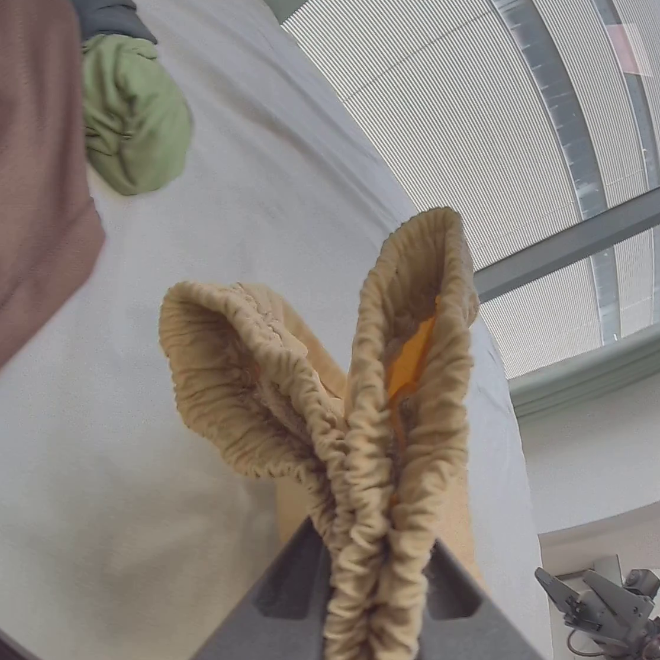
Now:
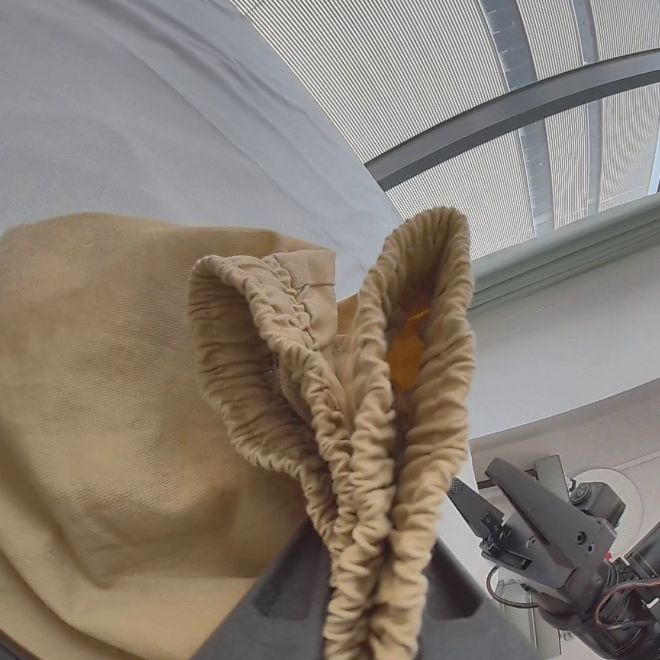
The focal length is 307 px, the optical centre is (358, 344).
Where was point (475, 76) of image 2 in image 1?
[556, 210]
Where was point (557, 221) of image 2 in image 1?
[623, 330]
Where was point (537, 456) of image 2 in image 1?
[597, 555]
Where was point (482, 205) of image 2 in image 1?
[556, 318]
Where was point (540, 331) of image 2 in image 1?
[605, 433]
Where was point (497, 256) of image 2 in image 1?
[568, 362]
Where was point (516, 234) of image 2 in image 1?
[585, 343]
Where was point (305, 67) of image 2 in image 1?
[419, 201]
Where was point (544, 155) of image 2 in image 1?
[612, 275]
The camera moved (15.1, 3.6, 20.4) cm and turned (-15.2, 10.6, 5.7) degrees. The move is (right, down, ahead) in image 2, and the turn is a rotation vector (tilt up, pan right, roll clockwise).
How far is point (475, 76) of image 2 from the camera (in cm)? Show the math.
In image 1: (556, 210)
Lens distortion: too large to triangulate
Depth by eye ≈ 88.2 cm
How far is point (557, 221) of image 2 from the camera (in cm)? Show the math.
In image 1: (623, 330)
Lens distortion: too large to triangulate
Depth by eye ≈ 143.9 cm
